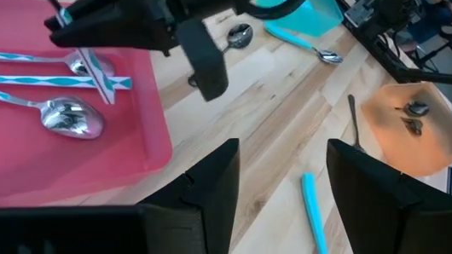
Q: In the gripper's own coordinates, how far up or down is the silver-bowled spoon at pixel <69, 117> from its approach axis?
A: Down: 5.1 cm
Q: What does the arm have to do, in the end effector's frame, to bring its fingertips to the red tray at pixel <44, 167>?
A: Left: 20.9 cm / down: 8.7 cm / forward: 12.0 cm
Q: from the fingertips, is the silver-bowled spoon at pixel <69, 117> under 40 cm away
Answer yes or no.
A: Yes
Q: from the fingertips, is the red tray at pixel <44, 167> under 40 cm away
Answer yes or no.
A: Yes
